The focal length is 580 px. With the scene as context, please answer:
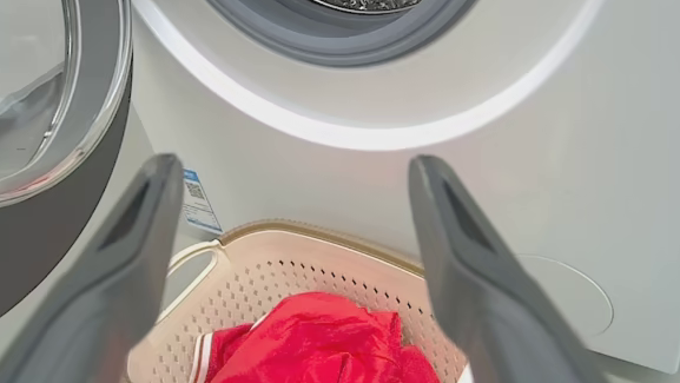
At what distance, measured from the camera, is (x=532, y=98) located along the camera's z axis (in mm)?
439

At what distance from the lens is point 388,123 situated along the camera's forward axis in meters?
0.531

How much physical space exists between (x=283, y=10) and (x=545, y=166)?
26.2cm

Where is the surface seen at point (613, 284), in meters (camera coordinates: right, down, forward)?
(0.228, 0.078, 0.522)

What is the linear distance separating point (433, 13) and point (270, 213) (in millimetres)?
324

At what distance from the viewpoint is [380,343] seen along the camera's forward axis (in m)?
0.542

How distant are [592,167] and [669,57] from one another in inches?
4.02

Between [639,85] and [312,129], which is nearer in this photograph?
[639,85]

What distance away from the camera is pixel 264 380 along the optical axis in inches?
20.45

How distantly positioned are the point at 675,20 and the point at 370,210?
311 mm

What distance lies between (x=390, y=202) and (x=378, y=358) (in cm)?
14.6

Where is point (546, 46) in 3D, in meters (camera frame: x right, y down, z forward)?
(0.144, -0.103, 0.425)

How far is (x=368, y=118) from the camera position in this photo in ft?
1.764

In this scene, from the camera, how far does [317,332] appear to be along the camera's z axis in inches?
21.66

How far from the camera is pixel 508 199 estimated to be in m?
0.510

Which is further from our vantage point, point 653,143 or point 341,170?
point 341,170

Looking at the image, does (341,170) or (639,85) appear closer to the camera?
(639,85)

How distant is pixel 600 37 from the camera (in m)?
0.390

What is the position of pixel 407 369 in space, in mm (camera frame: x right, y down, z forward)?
(57, 160, 541)

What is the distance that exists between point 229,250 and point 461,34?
316mm

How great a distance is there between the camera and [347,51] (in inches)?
19.79
